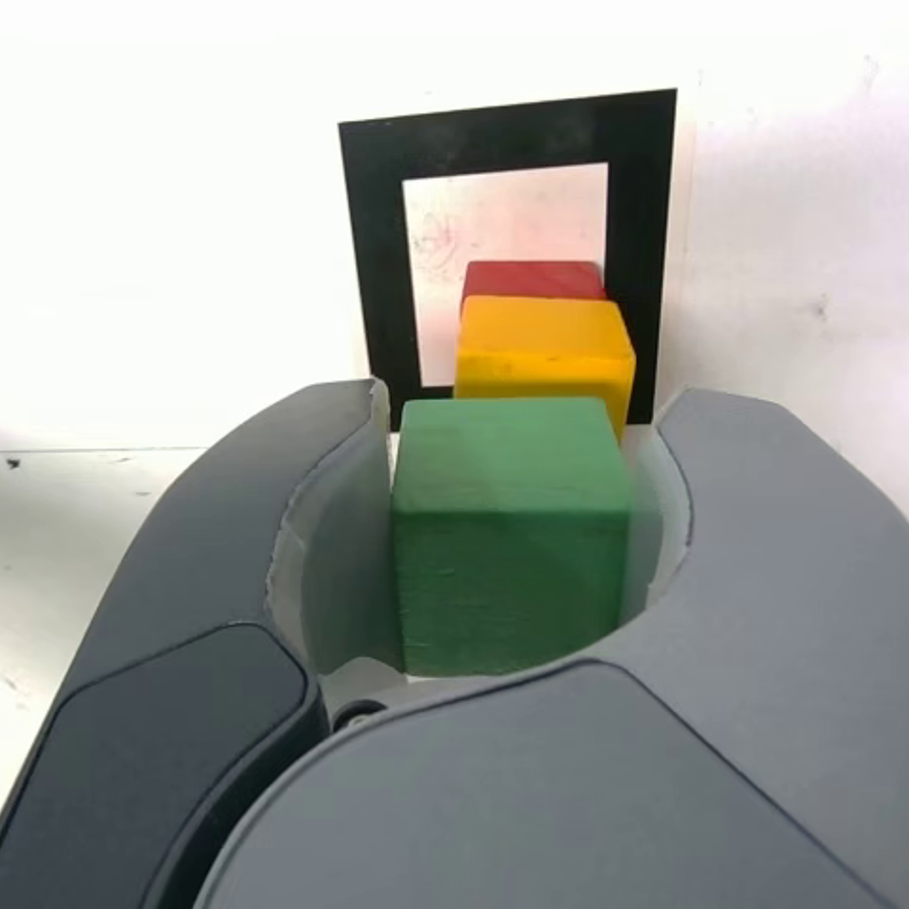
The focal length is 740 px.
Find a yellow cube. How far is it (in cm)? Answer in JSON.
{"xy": [527, 345], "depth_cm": 17.3}
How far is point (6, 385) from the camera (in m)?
0.284
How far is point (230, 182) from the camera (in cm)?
23.4
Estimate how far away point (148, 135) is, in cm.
23.0
